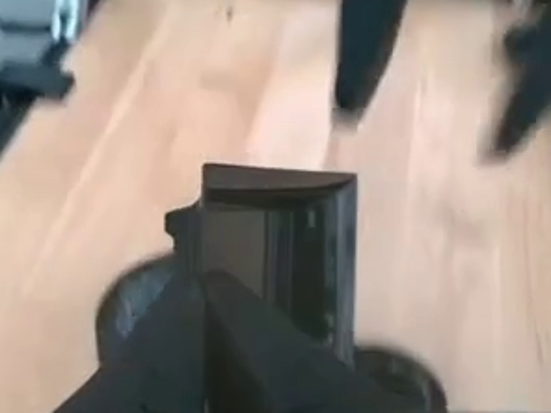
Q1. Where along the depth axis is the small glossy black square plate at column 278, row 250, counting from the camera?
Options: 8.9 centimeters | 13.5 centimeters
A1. 13.5 centimeters

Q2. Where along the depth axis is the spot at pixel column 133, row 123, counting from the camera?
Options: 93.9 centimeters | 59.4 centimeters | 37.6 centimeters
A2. 37.6 centimeters

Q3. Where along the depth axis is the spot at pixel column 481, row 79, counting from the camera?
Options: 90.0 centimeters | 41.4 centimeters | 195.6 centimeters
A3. 41.4 centimeters

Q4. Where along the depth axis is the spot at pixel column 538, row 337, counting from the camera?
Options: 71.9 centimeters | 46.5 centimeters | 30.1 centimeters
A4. 30.1 centimeters

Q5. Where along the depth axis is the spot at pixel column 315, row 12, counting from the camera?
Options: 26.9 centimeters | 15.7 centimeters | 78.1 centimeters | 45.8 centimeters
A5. 45.8 centimeters

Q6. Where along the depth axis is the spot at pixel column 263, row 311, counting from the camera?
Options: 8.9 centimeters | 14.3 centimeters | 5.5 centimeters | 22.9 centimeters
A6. 8.9 centimeters

